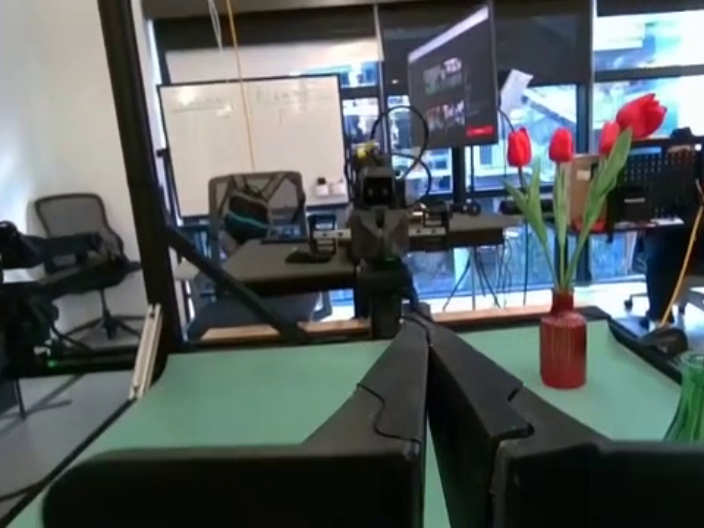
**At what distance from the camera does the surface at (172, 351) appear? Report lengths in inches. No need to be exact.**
I'd say 32 inches.

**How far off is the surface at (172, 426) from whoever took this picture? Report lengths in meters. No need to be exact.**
Its depth is about 0.60 meters.

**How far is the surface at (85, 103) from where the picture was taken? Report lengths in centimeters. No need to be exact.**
356 centimeters, roughly.

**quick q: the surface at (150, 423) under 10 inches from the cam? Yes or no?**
No.

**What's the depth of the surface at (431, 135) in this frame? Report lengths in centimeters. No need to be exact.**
Roughly 144 centimeters.

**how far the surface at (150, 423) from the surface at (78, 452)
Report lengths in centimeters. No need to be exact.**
Approximately 8 centimeters.

